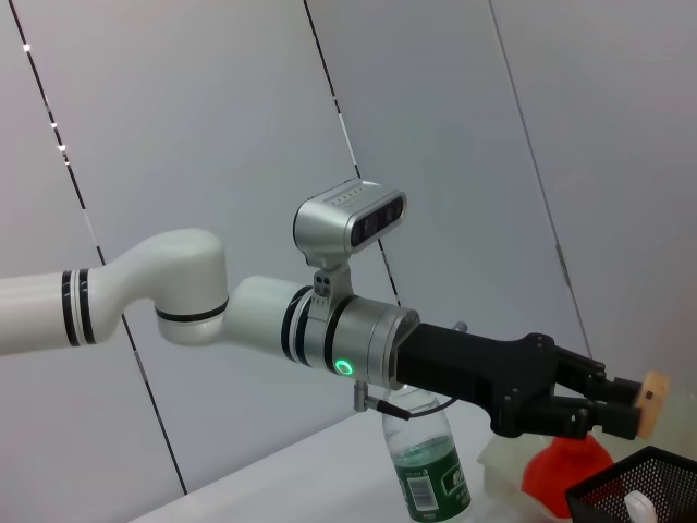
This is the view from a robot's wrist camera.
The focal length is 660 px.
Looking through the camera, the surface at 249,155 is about 99.1cm away.
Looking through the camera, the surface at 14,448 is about 85.4cm away.
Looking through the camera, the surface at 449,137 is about 81.7cm away.
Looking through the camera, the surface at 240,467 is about 97.3cm away.
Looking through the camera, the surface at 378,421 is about 98.2cm away.
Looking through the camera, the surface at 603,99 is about 59.2cm away.
